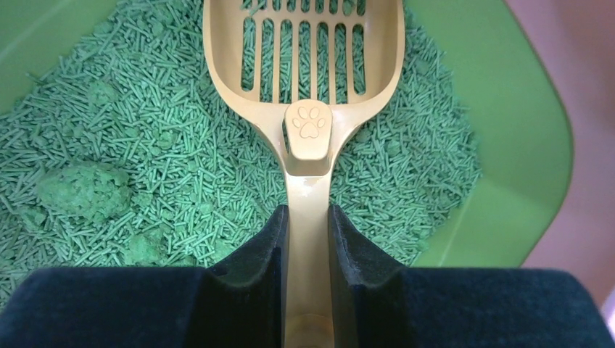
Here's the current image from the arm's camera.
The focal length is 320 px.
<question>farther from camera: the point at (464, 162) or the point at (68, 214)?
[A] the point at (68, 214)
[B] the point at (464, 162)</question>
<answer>B</answer>
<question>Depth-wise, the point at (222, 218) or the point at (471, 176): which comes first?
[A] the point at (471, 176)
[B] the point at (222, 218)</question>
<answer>B</answer>
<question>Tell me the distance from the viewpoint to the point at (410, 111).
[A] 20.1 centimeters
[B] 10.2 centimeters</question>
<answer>A</answer>
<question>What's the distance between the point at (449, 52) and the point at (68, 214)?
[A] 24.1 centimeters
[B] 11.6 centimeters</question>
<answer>A</answer>
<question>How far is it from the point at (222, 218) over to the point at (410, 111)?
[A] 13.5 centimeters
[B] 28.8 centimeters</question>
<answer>A</answer>
